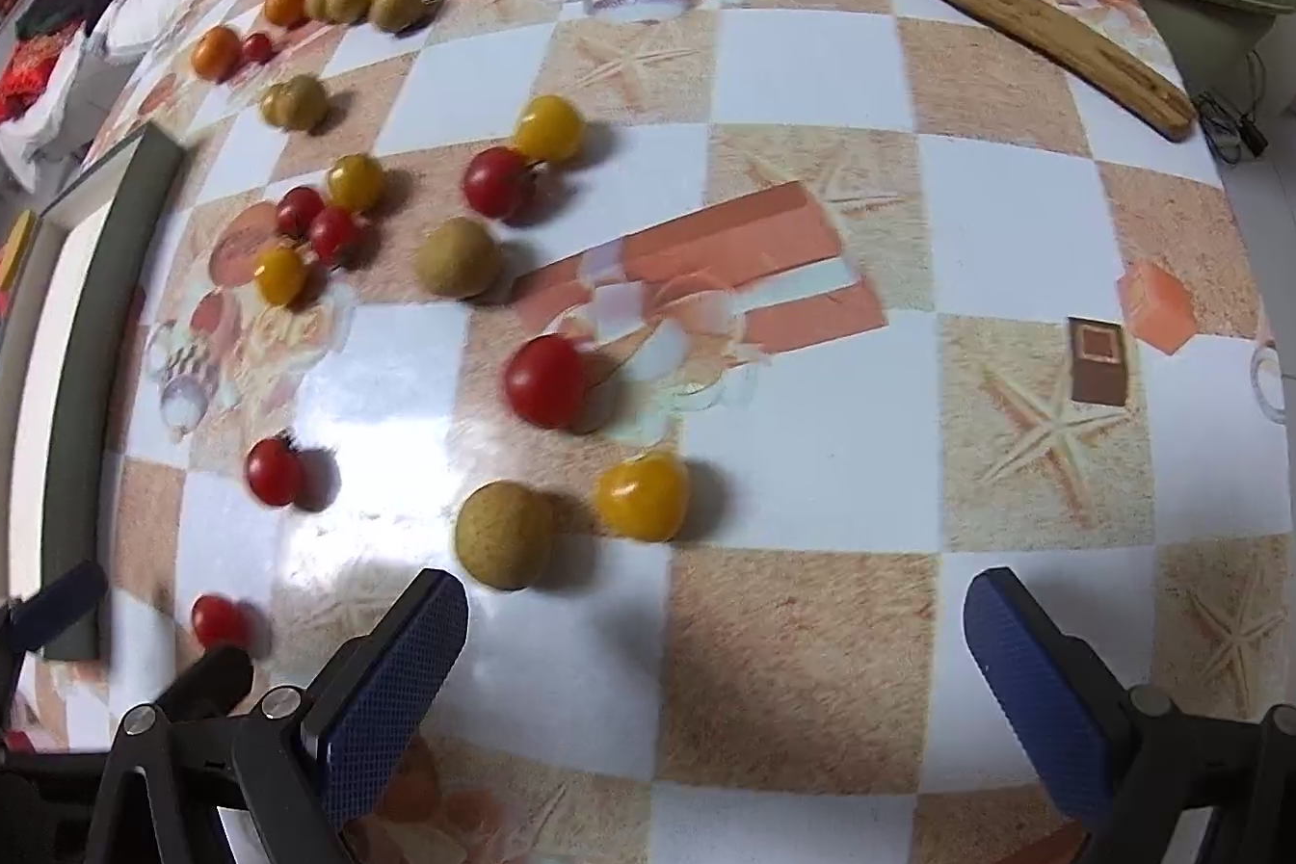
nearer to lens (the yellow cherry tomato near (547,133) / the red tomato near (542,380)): the red tomato
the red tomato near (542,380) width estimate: 2.1 cm
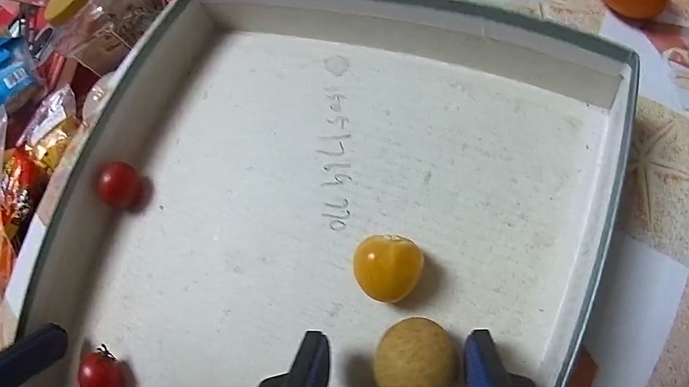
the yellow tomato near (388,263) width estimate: 2.1 cm
